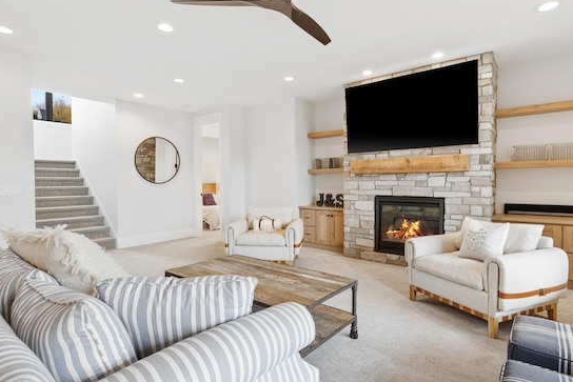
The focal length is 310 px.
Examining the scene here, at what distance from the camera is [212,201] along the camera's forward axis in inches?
324

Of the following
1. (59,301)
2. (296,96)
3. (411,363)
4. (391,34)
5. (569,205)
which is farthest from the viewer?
(296,96)

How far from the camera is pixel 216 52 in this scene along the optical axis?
11.3 feet

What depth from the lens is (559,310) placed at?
8.98ft

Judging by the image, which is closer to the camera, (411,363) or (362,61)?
(411,363)

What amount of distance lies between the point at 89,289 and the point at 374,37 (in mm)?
3130

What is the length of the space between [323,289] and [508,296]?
130 centimetres

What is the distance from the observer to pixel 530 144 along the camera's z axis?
3796 mm

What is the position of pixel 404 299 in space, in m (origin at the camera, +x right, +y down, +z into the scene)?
(1.13, 1.03, 3.00)

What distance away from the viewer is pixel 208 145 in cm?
961

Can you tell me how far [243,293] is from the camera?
110cm

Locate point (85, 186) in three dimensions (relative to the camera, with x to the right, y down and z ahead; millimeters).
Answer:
(-3872, -83, 6124)

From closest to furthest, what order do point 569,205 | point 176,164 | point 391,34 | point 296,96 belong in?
1. point 391,34
2. point 569,205
3. point 296,96
4. point 176,164

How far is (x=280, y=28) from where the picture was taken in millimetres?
2923

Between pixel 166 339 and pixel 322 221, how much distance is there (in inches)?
168

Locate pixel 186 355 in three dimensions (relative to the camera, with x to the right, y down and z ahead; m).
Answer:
(-0.26, 0.42, 0.82)

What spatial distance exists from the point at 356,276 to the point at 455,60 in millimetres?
2792

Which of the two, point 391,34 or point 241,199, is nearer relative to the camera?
point 391,34

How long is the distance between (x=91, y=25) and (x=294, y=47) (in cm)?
191

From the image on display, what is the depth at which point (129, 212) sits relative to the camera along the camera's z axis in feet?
18.0

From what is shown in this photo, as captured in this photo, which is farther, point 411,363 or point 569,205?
point 569,205

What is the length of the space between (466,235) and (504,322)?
73cm

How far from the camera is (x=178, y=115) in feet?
20.5
